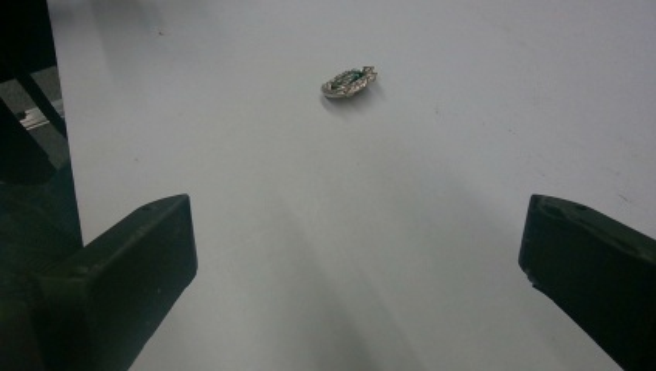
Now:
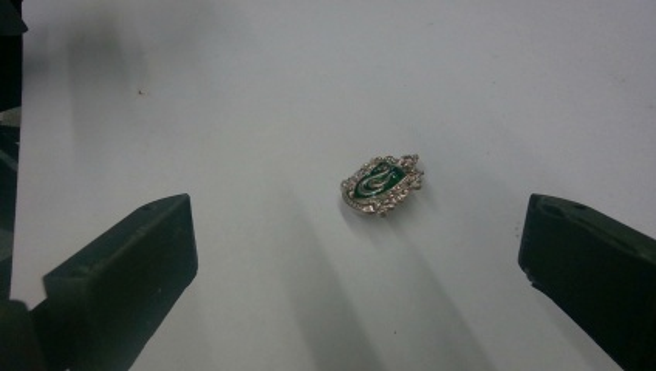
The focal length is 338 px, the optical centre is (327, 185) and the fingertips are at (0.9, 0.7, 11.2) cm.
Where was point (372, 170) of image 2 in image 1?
[343, 76]
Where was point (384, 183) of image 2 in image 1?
[350, 79]
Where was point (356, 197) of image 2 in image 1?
[332, 88]
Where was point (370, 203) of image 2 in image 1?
[341, 89]
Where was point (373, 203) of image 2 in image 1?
[343, 89]
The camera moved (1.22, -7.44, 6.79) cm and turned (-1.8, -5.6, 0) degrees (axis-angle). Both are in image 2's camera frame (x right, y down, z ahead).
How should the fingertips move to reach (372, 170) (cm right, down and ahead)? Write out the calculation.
Match in image 1: (343, 76)
Lens distortion: small
Without the rotation = (343, 76) rotated by (1.8, 5.6, 0) degrees = (377, 63)
Parallax in y = 63 − 170 = -107 px
Pixels from centre = 63 − 185 = -122 px
Depth = (focal length × move down − pixels from centre × move ahead) ÷ parallax = (338 × (-7.44) − (-122) × 6.79) ÷ (-107) = (-2514.72 − (-828.38)) ÷ (-107) = -1686.34 ÷ (-107) = 15.8 cm
Right of the camera = (x − centre x) × depth ÷ focal length = (372 − 327) × 15.8 ÷ 338 = 2.1 cm
Down from the camera = (y − centre y) × depth ÷ focal length = (170 − 185) × 15.8 ÷ 338 = -0.7 cm
Offset = (right, down, depth) − fingertips = (2.1, -0.7, 15.8) − (0.9, 0.7, 11.2) = (1.2, -1.4, 4.6) cm
Between the fingers? no
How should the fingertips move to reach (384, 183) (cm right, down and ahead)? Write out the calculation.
Match in image 1: (350, 79)
Lens distortion: small
Without the rotation = (350, 79) rotated by (1.8, 5.6, 0) degrees = (384, 66)
Parallax in y = 66 − 183 = -117 px
Pixels from centre = 66 − 185 = -119 px
Depth = (focal length × move down − pixels from centre × move ahead) ÷ parallax = (338 × (-7.44) − (-119) × 6.79) ÷ (-117) = (-2514.72 − (-808.01)) ÷ (-117) = -1706.71 ÷ (-117) = 14.6 cm
Right of the camera = (x − centre x) × depth ÷ focal length = (384 − 327) × 14.6 ÷ 338 = 2.5 cm
Down from the camera = (y − centre y) × depth ÷ focal length = (183 − 185) × 14.6 ÷ 338 = -0.1 cm
Offset = (right, down, depth) − fingertips = (2.5, -0.1, 14.6) − (0.9, 0.7, 11.2) = (1.6, -0.8, 3.4) cm
Between the fingers? no
